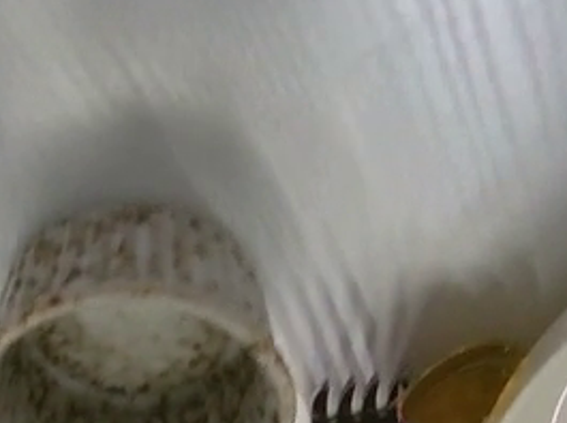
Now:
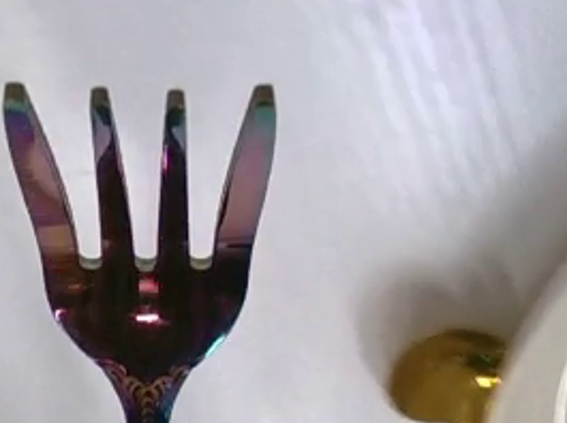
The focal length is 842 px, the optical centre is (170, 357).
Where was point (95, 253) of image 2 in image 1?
hidden
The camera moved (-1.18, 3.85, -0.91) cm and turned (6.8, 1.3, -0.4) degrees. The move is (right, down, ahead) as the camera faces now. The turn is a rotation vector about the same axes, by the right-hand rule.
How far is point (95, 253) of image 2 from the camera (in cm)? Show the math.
Same point in image 1: hidden, so can't triangulate
Depth by eye ≈ 21.3 cm
